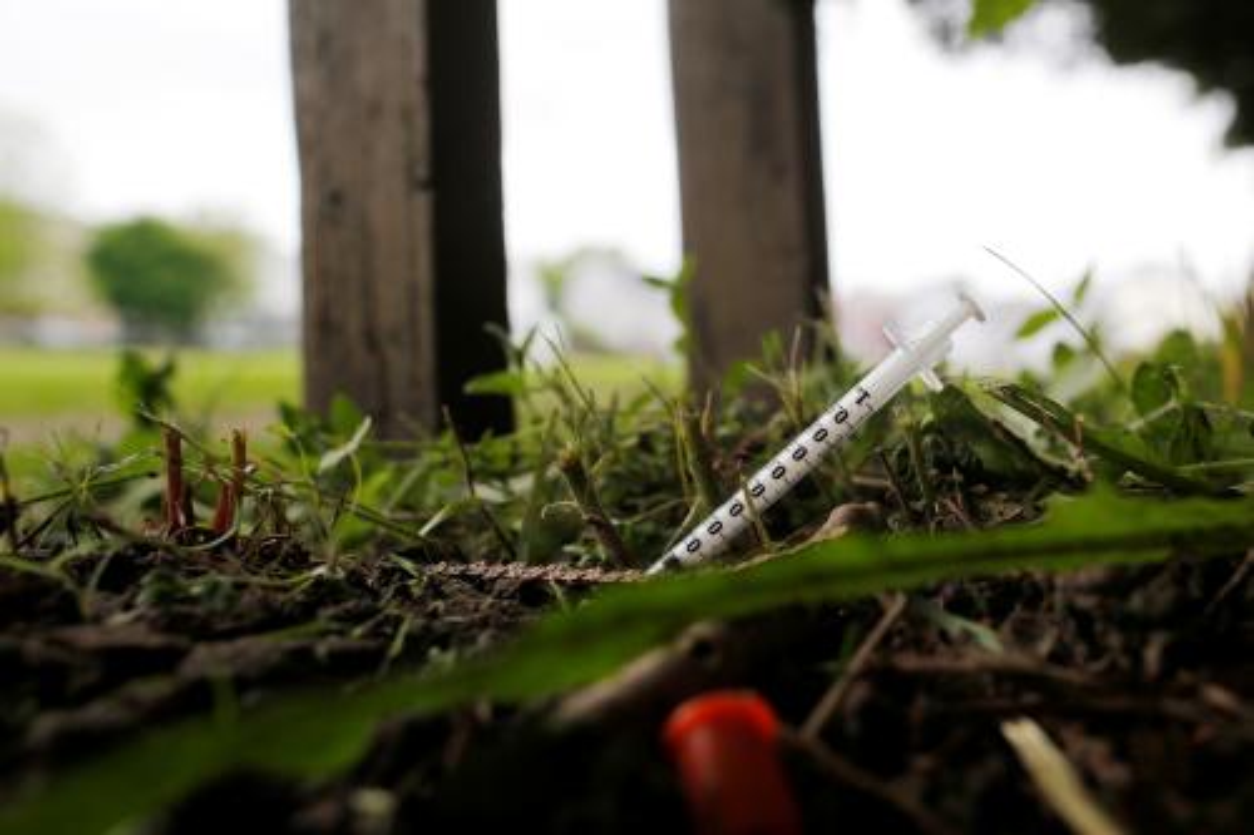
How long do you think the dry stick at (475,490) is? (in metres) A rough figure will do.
Estimated 0.04 metres.

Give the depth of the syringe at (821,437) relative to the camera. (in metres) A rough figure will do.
The depth is 0.35 metres.

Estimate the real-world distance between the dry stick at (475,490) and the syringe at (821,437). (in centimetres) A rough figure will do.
Roughly 10 centimetres.

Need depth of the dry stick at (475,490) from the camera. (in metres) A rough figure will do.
The dry stick at (475,490) sits about 0.38 metres away.

